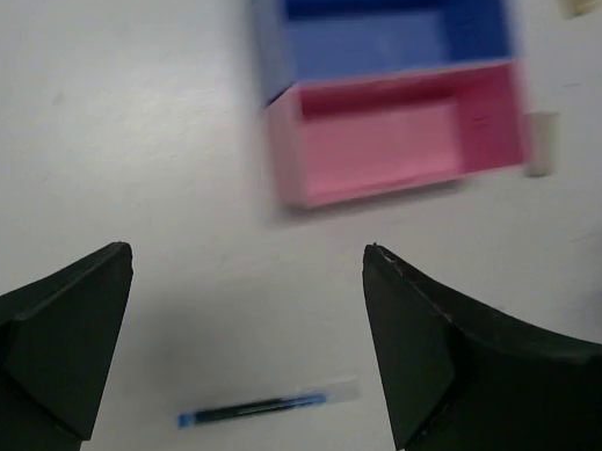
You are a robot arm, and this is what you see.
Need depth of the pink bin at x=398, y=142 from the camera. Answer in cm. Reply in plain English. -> About 36.5cm.
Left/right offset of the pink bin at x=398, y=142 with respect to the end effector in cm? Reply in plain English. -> It comes to 11.4cm to the right.
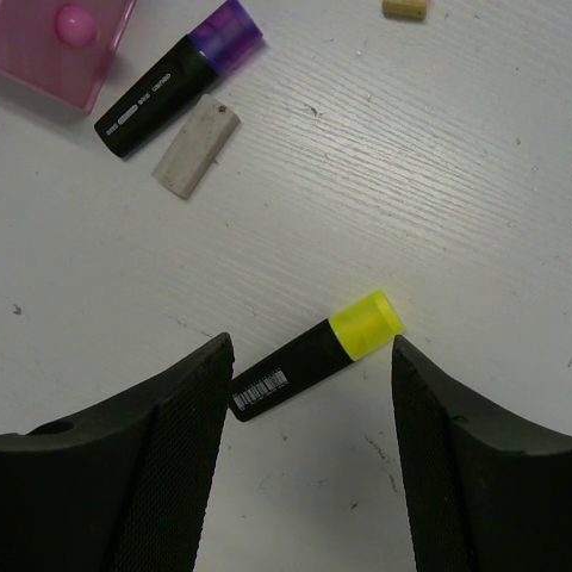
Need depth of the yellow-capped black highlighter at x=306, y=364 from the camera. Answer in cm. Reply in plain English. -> About 24.8cm.
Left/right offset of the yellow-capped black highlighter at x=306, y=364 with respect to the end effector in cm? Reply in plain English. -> It comes to 0.6cm to the left.
